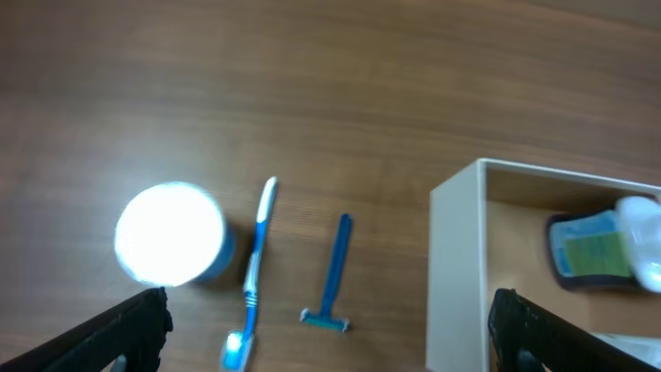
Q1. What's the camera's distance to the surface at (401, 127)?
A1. 40.1 cm

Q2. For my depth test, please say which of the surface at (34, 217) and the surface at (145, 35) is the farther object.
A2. The surface at (145, 35)

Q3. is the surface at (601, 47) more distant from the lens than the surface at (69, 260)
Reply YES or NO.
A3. YES

